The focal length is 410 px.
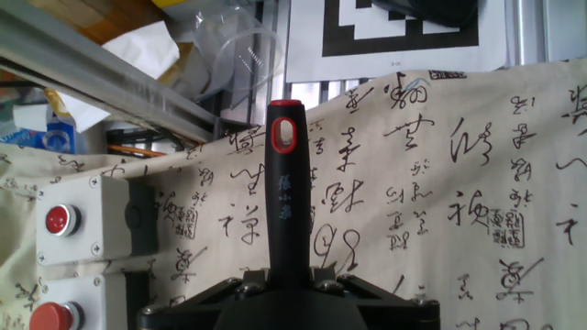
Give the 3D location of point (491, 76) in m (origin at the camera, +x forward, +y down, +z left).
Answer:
(0.377, -0.077, -0.176)

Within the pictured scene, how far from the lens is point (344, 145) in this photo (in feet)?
1.334

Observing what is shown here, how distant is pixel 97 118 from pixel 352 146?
24.3 cm

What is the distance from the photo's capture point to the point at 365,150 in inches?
15.67

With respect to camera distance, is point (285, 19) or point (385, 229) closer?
point (385, 229)

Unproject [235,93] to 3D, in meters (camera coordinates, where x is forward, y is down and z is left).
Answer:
(0.455, -0.075, 0.067)

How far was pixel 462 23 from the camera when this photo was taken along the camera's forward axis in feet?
1.289

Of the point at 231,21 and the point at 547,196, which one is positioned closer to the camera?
the point at 547,196

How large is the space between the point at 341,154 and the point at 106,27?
26.5 cm

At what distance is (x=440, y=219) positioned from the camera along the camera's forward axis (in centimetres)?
36.9

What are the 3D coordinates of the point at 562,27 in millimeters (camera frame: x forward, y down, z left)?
(376, -121, -241)

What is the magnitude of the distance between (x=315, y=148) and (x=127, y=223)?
0.196 m

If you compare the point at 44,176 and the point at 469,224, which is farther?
the point at 44,176

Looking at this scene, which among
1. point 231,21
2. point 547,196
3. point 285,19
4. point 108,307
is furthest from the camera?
point 285,19

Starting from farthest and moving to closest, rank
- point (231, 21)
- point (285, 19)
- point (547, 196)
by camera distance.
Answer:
point (285, 19), point (231, 21), point (547, 196)

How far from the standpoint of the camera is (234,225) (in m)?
0.417

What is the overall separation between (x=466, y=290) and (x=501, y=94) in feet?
0.571

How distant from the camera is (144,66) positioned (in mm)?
382

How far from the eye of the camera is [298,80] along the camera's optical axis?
1.433 ft

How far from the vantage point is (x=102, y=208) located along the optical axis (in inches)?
14.69

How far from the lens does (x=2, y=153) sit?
1.493 ft

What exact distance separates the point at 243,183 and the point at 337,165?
9.9cm

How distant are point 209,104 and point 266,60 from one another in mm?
80
